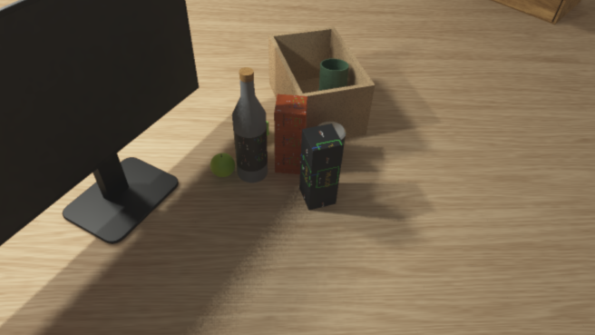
Going by depth from the camera, is the mug at pixel (x=331, y=76) the nearer one relative to the monitor at pixel (x=53, y=103)?

Nope

Quick one: depth of the box at pixel (x=320, y=165) (cm)? Round it.

Its depth is about 97 cm.

How far from the camera would you say the point at (x=401, y=272) is (cm)? Round it.

Close to 96 cm.

Now find how far the mug at pixel (x=331, y=76) is from the box at pixel (x=320, y=165). (in cm) Round it.

I'd say 33 cm.

how far between the bottle at pixel (x=249, y=131) and the monitor at pixel (x=53, y=103)
(in cm) Round it.

Approximately 38 cm.

